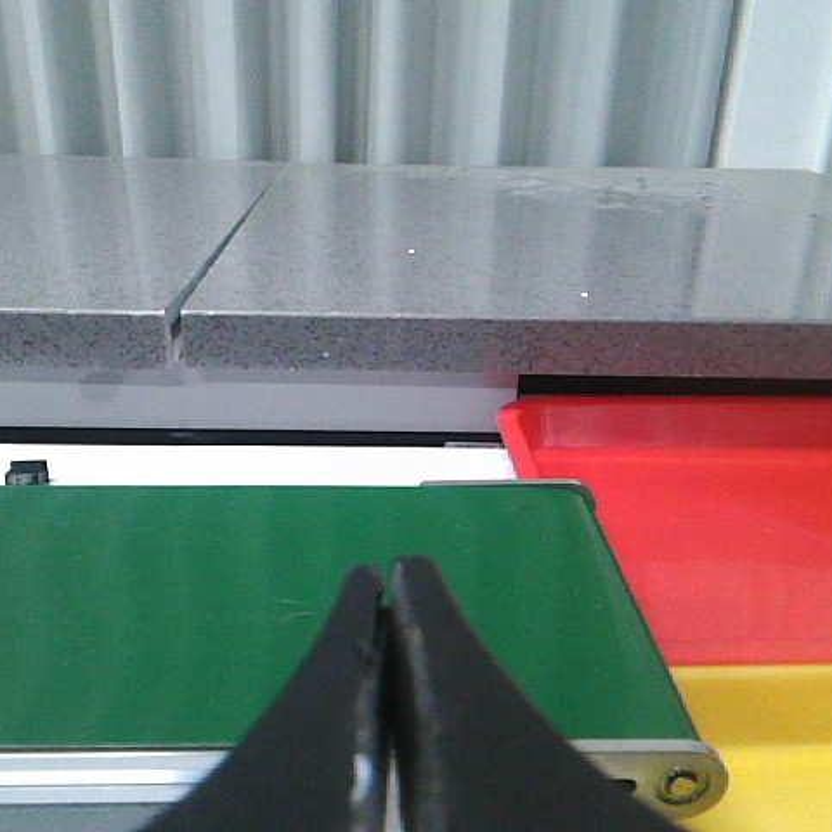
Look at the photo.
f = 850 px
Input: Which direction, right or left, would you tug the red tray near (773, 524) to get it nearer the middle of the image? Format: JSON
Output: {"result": "left"}
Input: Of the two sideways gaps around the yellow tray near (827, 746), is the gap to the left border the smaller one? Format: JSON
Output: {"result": "no"}
